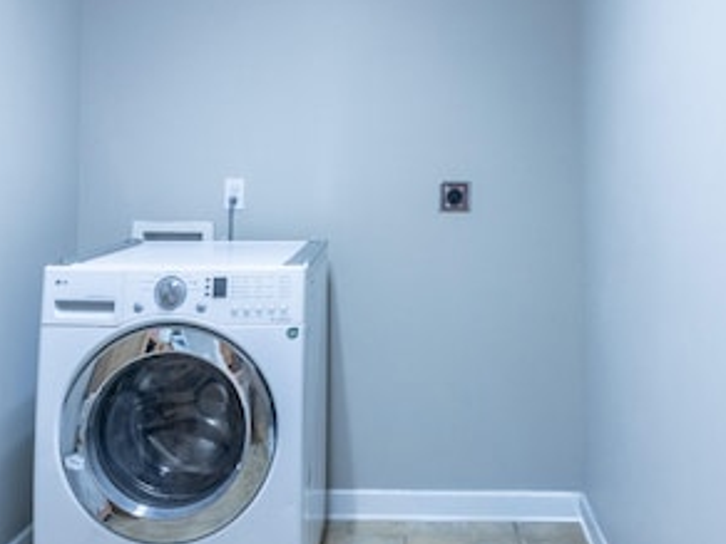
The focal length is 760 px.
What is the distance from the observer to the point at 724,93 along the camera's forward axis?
4.21 feet

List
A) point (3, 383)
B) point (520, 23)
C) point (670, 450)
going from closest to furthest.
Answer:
point (670, 450) < point (3, 383) < point (520, 23)

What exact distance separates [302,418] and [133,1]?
175 cm

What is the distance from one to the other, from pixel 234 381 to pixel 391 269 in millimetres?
1007

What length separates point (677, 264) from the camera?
155cm

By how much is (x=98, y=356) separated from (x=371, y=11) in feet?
5.20

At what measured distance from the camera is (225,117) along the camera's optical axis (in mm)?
2823

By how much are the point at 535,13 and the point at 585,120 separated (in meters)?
0.45

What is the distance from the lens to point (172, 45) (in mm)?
2839

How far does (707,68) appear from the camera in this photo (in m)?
1.38

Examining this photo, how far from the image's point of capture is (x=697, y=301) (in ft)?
4.67

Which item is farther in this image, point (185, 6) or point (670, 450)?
point (185, 6)

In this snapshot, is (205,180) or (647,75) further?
(205,180)

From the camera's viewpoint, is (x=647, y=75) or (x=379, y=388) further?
(x=379, y=388)

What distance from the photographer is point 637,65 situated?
6.20ft

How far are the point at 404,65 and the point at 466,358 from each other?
3.56 feet

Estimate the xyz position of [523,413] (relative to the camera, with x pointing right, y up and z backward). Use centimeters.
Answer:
(60, -53, -275)

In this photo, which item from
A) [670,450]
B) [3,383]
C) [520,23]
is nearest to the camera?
[670,450]

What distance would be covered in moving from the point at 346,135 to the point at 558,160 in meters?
0.77

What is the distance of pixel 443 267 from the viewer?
2779 mm

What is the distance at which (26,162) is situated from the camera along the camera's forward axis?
2479mm

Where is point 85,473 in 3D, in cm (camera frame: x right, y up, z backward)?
(-69, -51, -193)

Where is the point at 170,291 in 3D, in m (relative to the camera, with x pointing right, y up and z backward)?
(-0.47, -0.05, -1.93)
